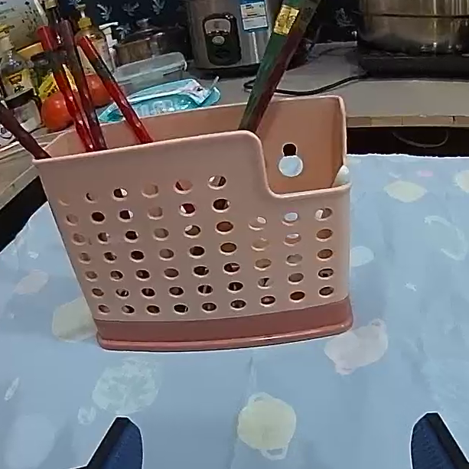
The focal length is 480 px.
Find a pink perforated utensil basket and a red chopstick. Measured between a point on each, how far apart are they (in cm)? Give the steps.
Pink perforated utensil basket: pixel (203, 238), depth: about 27.3 cm
Red chopstick: pixel (84, 44), depth: about 26.3 cm
Offset across the image: about 15.9 cm
Depth offset = 27.3 - 26.3 = 1.0 cm
Straight-line distance = sqrt(offset across the image^2 + depth offset^2) = sqrt(15.9^2 + 1.0^2) = 15.9 cm
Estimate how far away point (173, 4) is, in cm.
105.8
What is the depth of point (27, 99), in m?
0.83
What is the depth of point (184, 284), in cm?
29.4
